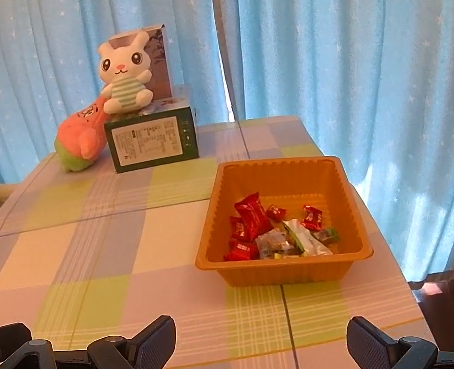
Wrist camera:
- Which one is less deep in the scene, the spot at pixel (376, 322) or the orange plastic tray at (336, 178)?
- The spot at pixel (376, 322) sits closer.
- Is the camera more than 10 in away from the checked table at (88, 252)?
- Yes.
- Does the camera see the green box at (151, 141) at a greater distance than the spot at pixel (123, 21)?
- No.
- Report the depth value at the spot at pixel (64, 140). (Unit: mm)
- 828 mm.
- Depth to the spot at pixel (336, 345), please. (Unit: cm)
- Close to 34.9 cm.
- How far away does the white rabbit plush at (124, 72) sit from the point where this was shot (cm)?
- It's roughly 73.8 cm from the lens.
